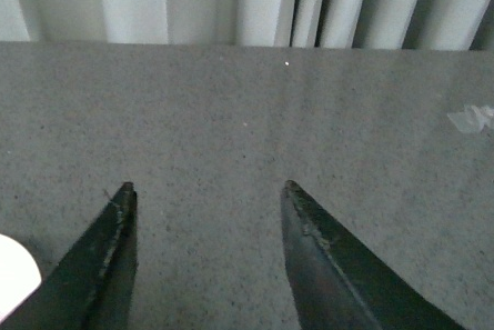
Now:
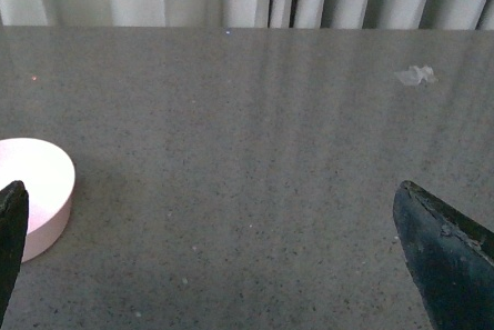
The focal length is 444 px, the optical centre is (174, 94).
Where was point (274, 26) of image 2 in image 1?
[298, 44]
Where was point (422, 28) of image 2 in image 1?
[474, 49]
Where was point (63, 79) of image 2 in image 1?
[44, 119]
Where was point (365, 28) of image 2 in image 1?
[406, 48]
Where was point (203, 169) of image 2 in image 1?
[214, 264]
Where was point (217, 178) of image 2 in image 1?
[232, 279]
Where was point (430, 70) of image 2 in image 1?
[491, 112]
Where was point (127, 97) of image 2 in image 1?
[119, 147]
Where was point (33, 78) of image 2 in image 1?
[8, 116]
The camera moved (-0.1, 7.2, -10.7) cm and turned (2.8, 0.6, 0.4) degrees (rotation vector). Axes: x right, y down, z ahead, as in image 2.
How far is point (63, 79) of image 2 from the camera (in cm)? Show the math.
In image 1: (44, 119)
Lens distortion: small
Corrected for the turn = (44, 119) rotated by (-2.8, -0.6, -0.4) degrees = (39, 142)
Parallax in y = 142 − 79 = 63 px
Pixels from centre = 142 − 94 = 48 px
Depth = (focal length × move down − pixels from centre × move ahead) ÷ parallax = (444 × 7.2 − 48 × (-10.7)) ÷ 63 = (3196.8 − (-513.6)) ÷ 63 = 3710.4 ÷ 63 = 58.9 cm
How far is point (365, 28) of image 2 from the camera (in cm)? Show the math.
In image 1: (406, 48)
Lens distortion: small
Corrected for the turn = (406, 48) rotated by (-2.8, -0.6, -0.4) degrees = (399, 68)
Parallax in y = 68 − 28 = 40 px
Pixels from centre = 68 − 94 = -26 px
Depth = (focal length × move down − pixels from centre × move ahead) ÷ parallax = (444 × 7.2 − (-26) × (-10.7)) ÷ 40 = (3196.8 − 278.2) ÷ 40 = 2918.6 ÷ 40 = 73.0 cm
